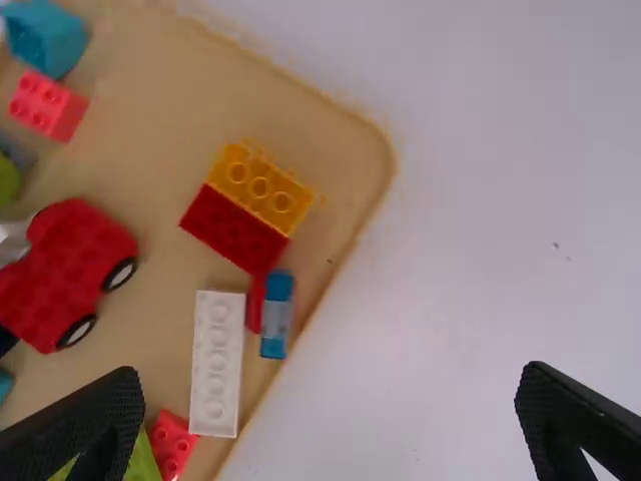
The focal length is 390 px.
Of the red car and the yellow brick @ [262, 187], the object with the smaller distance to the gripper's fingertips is the yellow brick.
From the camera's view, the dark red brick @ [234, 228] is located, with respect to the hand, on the left.
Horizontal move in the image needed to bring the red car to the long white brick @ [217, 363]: right.
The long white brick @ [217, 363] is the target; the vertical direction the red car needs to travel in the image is down.
